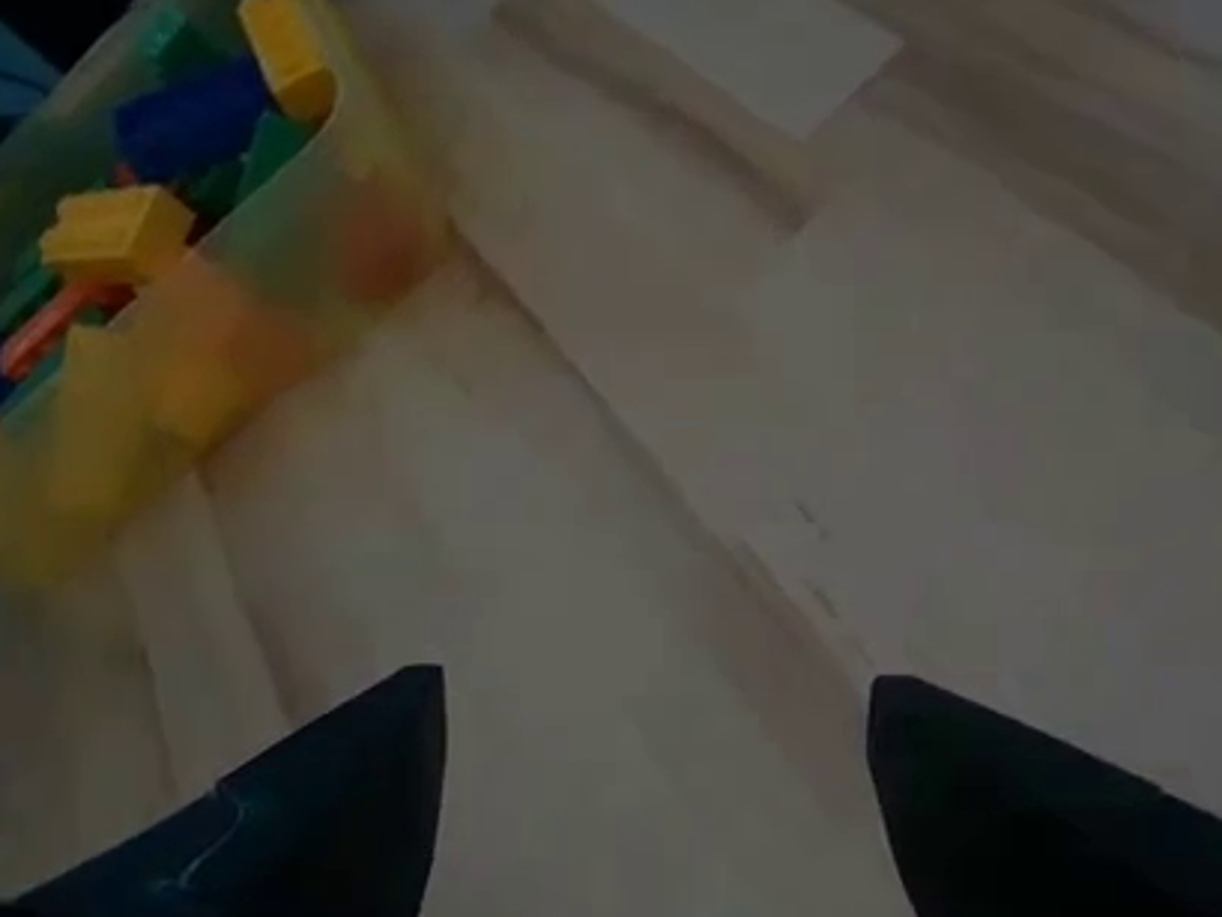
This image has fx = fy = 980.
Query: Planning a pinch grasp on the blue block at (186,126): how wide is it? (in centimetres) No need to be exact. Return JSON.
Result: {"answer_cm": 4}
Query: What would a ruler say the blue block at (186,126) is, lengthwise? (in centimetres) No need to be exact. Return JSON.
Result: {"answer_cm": 6}
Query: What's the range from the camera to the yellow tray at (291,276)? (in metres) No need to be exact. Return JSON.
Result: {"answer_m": 0.33}
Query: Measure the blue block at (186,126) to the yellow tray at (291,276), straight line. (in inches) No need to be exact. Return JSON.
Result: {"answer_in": 4}
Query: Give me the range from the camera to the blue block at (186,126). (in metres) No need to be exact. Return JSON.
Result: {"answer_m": 0.37}
